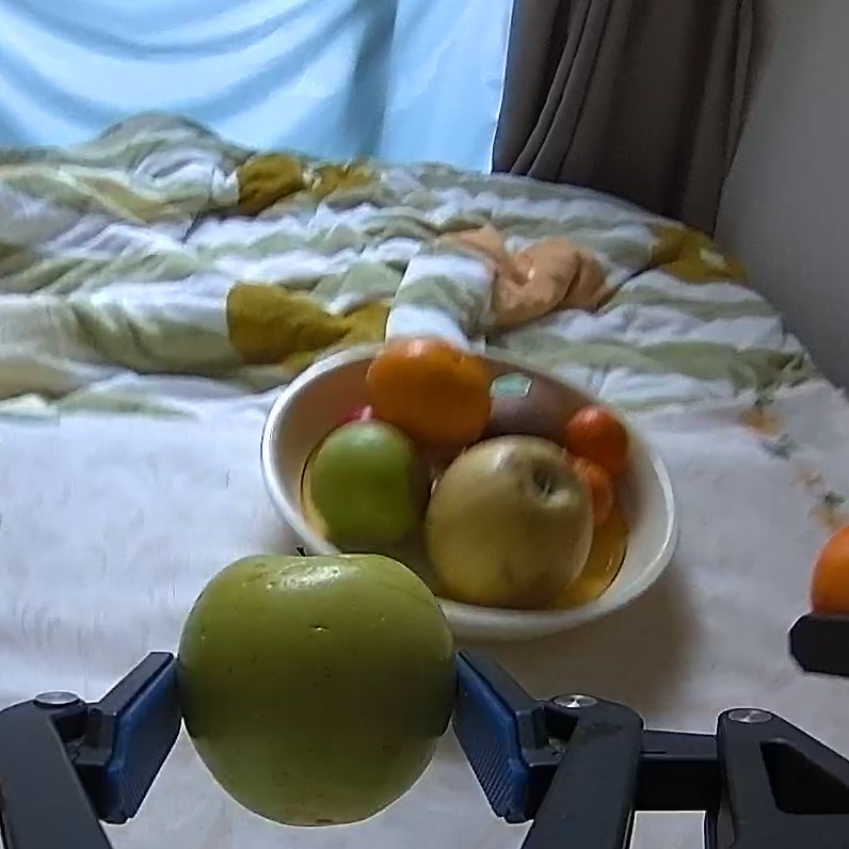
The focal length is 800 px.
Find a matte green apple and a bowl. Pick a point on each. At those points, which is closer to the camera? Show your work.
Matte green apple: pixel (314, 665), depth ≈ 12.0 cm
Bowl: pixel (325, 395), depth ≈ 39.3 cm
Compare the depths: 12.0 < 39.3
Closer: matte green apple
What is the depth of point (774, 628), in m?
0.328
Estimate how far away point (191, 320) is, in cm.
76.0
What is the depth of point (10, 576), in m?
0.321
